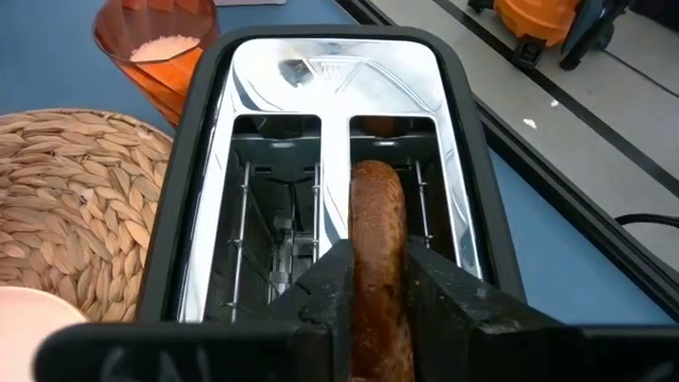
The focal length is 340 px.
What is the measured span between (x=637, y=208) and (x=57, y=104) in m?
1.507

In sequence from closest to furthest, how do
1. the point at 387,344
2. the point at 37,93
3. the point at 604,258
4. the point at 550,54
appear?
the point at 387,344 → the point at 604,258 → the point at 37,93 → the point at 550,54

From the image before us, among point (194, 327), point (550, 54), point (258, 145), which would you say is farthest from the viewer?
point (550, 54)

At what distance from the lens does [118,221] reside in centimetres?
28.6

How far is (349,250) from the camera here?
0.094m

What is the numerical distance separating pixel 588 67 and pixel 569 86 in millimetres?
152

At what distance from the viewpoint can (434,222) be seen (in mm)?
126

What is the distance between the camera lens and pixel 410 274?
0.092m

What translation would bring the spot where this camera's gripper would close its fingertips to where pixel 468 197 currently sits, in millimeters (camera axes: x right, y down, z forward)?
(34, -17, 11)

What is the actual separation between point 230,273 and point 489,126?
0.286 metres

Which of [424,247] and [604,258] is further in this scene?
[604,258]

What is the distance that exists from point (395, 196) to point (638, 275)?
0.287 metres

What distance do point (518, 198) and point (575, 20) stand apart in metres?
1.336

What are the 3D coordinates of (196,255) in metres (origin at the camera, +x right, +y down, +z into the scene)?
(-0.045, 0.020, 0.107)

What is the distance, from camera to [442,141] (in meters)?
0.127

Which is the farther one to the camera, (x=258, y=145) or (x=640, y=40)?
(x=640, y=40)

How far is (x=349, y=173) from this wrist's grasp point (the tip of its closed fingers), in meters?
0.028

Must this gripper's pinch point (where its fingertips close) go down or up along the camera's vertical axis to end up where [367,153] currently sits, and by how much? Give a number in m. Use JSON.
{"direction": "up", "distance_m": 0.035}

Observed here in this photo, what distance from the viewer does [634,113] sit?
51.23 inches

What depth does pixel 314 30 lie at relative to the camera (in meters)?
0.154

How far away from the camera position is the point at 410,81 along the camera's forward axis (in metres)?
0.138

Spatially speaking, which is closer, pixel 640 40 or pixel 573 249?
pixel 573 249

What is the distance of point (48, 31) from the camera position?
0.387 metres

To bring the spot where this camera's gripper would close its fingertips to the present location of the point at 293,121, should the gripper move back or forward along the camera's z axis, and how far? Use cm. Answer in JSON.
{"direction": "forward", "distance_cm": 2.4}

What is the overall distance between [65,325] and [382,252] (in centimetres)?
26.0

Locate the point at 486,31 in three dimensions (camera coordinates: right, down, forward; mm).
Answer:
(635, -706, 1481)

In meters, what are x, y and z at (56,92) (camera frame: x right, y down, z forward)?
(-0.295, -0.103, 0.349)
